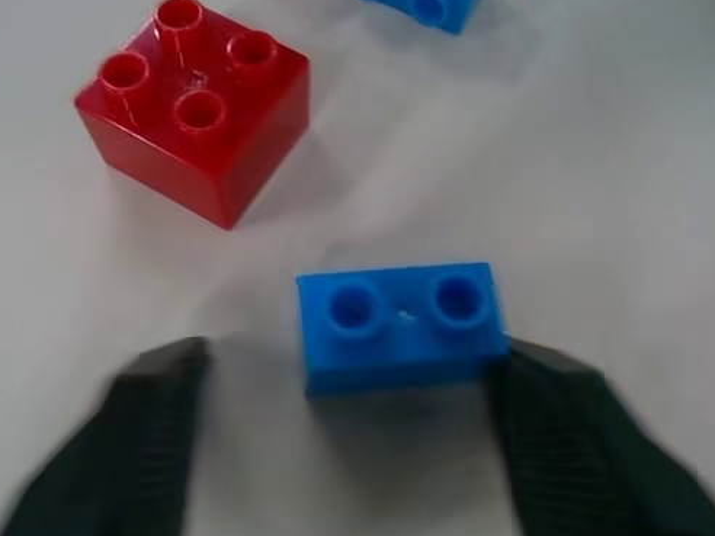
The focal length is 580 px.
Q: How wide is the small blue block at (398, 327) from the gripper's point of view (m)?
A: around 0.021 m
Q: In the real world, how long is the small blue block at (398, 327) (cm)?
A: around 3.3 cm
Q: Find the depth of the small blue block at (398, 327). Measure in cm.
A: around 9.3 cm
